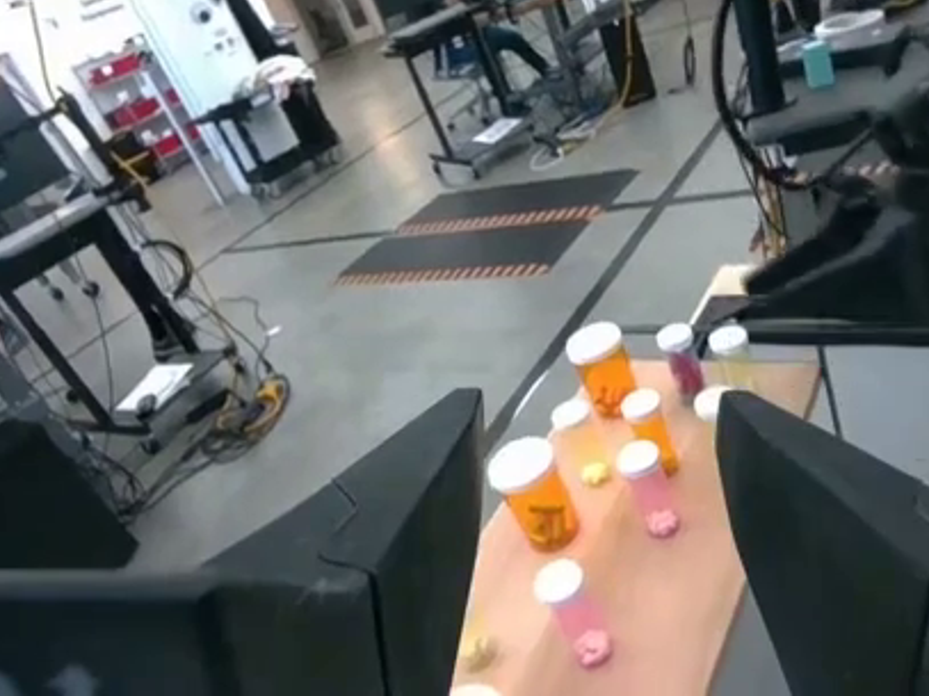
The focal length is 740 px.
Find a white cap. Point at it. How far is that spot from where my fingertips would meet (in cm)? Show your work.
Where the fingertips would meet: pixel (604, 421), depth ≈ 11.0 cm
White cap: pixel (592, 343), depth ≈ 57.4 cm
Forward = object depth − fingertip depth = 57.4 − 11.0 = 46.4 cm
Right of the fingertips ≈ 3.3 cm
Down from the fingertips ≈ 2.0 cm
Distance = √(forward² + right² + down²) = √(46.4² + 3.3² + 2.0²) = 46.6 cm
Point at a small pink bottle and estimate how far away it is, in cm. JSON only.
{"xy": [637, 459], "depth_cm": 45.5}
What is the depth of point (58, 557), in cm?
226.6
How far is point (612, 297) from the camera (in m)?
2.797
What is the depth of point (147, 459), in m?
2.999
